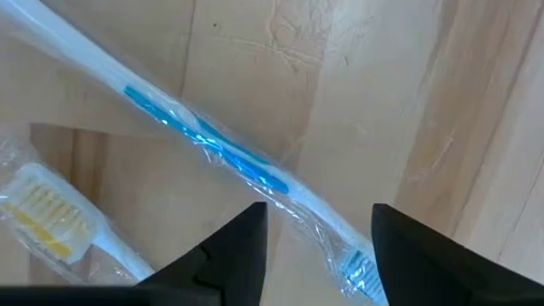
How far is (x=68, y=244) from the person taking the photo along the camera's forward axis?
109mm

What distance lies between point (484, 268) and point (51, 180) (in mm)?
118

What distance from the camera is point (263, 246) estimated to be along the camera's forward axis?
94mm

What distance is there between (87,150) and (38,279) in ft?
0.177

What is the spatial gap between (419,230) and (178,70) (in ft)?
0.282

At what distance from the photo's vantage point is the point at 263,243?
0.307ft

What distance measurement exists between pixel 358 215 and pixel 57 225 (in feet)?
0.347

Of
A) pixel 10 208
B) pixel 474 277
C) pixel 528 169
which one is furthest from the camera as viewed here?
pixel 528 169

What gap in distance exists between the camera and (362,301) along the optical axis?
14.9cm

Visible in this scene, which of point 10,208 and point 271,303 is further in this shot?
point 271,303

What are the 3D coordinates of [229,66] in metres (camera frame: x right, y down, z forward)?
(-0.014, -0.028, 0.116)

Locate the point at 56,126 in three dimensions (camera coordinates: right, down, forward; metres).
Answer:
(-0.069, -0.008, 0.114)

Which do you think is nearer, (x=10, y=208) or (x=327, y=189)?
(x=10, y=208)

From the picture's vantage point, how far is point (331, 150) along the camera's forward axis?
13.0cm

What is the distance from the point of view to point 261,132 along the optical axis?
0.124m

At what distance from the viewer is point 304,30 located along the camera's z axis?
0.116 metres

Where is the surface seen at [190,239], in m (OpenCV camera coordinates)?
(-0.031, 0.033, 0.133)

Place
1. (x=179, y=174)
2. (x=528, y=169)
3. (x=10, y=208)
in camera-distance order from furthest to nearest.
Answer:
(x=528, y=169), (x=179, y=174), (x=10, y=208)

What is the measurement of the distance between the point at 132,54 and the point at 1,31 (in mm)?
35

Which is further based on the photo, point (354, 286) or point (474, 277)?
point (354, 286)

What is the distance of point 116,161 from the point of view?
0.120 metres

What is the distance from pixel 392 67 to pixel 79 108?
0.349ft

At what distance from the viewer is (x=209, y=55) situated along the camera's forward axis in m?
0.114
